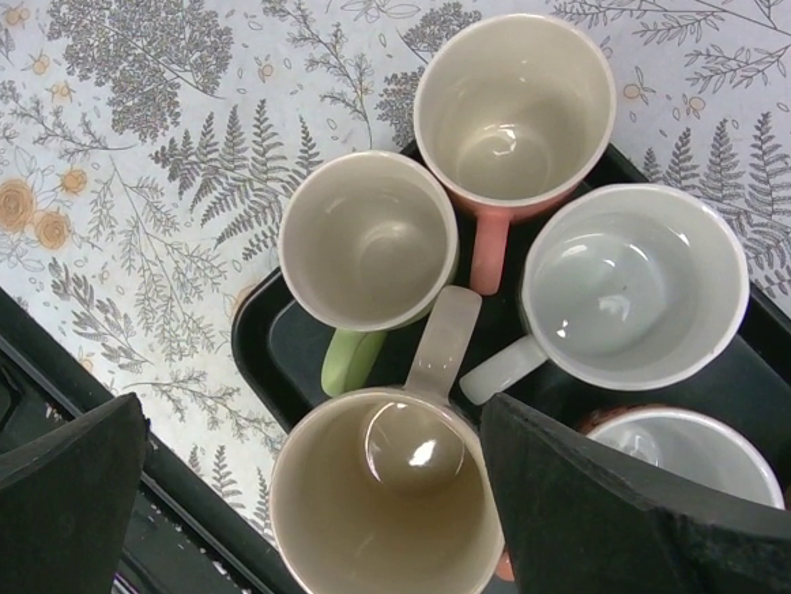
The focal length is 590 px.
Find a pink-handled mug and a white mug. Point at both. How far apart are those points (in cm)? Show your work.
Pink-handled mug: pixel (515, 102), depth: about 31.2 cm
White mug: pixel (635, 282), depth: about 32.0 cm
Offset across the image: about 11.7 cm
Depth offset = 32.0 - 31.2 = 0.8 cm
Straight-line distance = sqrt(offset across the image^2 + depth offset^2) = sqrt(11.7^2 + 0.8^2) = 11.7 cm
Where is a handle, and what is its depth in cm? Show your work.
Position in the image: (511, 364)
Opposite edges: (466, 394), (540, 345)
Size in the image = sqrt((540 - 466)^2 + (394 - 345)^2) = 89 px
Physical size: about 4.0 cm
Depth = focal length * physical size / size in the image = 590 * 4.0 / 89 = 26.5 cm
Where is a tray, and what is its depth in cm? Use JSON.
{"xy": [776, 388], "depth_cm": 30.7}
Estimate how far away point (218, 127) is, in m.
0.395
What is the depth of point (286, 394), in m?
0.375
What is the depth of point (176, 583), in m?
0.403
